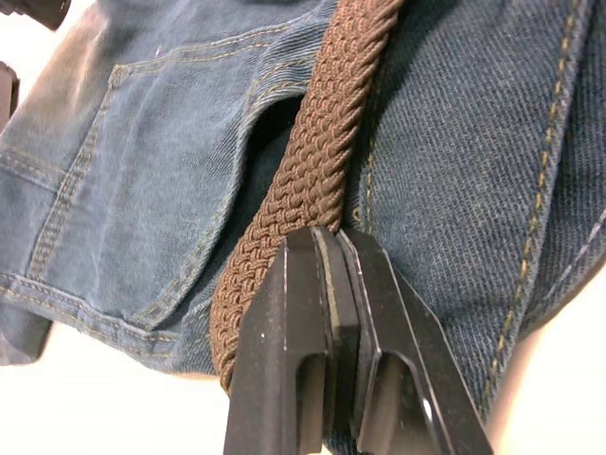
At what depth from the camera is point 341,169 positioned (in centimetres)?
9.5

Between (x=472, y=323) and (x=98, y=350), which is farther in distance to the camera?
(x=98, y=350)

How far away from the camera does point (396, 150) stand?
93 millimetres

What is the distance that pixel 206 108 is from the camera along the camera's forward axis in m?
0.161

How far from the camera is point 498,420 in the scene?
7.6 cm

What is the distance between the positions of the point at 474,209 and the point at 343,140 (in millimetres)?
35

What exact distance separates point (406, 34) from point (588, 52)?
0.039m

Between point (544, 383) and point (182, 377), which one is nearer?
point (544, 383)

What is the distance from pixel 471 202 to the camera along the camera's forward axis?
8.1 centimetres

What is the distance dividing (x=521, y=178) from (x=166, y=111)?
160 millimetres

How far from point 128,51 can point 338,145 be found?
0.206 m

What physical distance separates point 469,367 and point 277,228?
0.056 m

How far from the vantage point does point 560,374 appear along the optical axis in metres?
0.073

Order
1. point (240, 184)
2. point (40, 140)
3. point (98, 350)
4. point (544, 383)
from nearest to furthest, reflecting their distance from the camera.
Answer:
point (544, 383) → point (240, 184) → point (98, 350) → point (40, 140)

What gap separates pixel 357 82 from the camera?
3.65 inches

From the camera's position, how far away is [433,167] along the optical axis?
8.8cm

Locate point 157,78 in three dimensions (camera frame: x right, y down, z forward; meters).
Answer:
(-0.077, -0.080, 0.199)

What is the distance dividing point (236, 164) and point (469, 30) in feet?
0.254

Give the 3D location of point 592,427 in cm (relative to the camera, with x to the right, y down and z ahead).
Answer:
(5.5, 3.8, 6.9)

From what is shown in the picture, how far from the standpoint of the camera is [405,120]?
92 millimetres

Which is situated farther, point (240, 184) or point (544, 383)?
point (240, 184)

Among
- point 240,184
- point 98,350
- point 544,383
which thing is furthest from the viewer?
point 98,350

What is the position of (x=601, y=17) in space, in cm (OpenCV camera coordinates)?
(5.9, -4.1, 7.3)
